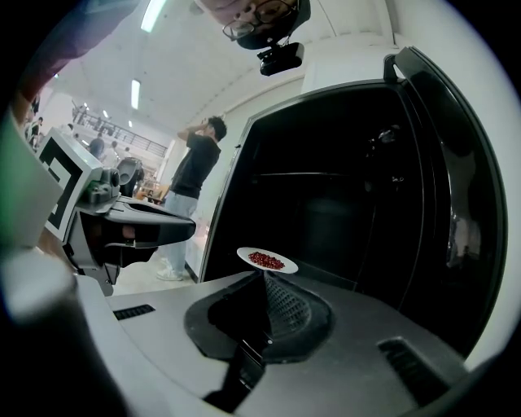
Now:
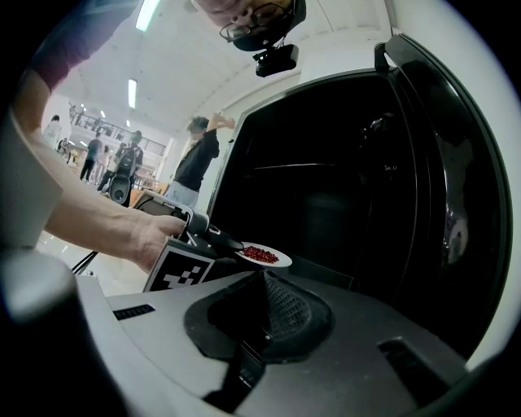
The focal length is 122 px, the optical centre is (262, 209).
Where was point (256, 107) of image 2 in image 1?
[263, 112]
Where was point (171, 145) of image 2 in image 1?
[172, 146]
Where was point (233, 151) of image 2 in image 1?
[240, 156]
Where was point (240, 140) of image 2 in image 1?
[247, 145]
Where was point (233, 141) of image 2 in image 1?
[240, 146]
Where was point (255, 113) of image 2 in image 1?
[262, 119]
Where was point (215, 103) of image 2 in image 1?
[217, 106]
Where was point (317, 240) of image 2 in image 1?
[321, 245]
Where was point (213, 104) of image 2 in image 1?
[216, 107]
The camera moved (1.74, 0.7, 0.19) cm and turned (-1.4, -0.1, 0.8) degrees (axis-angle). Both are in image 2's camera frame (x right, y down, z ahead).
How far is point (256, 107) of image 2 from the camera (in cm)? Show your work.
In image 1: (263, 112)
Lens distortion: too large to triangulate
Depth by eye ≈ 27.6 cm
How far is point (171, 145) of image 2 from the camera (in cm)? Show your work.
In image 1: (172, 146)
Lens distortion: too large to triangulate
Depth by eye ≈ 316.1 cm
